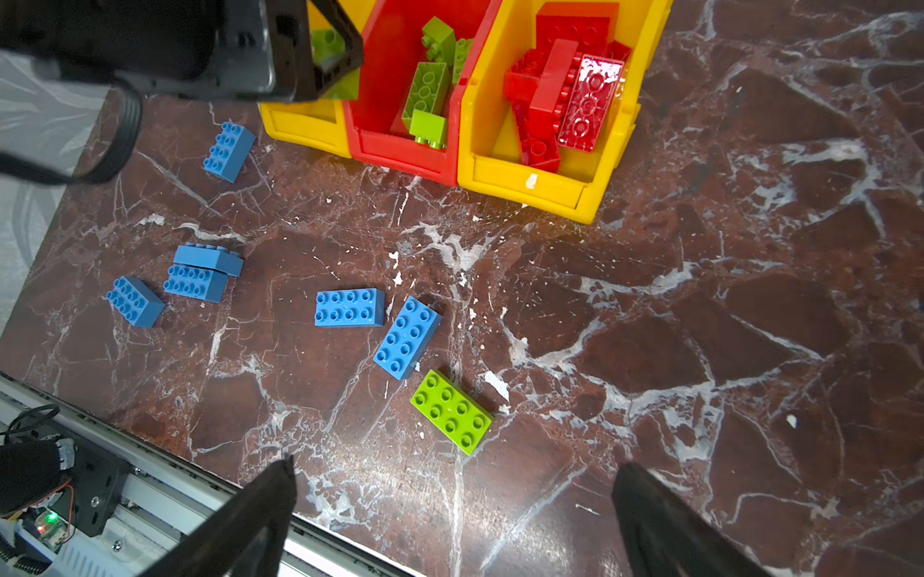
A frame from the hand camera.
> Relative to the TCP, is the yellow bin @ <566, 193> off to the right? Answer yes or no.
Yes.
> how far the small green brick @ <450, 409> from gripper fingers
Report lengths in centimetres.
17.4 cm.
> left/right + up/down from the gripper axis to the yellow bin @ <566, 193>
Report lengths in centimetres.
In the gripper frame, pointing the fingers straight at the yellow bin @ <566, 193> calls for a shift of 9.5 cm to the right and 3.6 cm up.
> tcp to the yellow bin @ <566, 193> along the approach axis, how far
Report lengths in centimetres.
Estimated 20.0 cm.
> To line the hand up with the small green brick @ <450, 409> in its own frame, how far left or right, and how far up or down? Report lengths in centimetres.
Shift 0.3 cm to the right and 11.2 cm down.
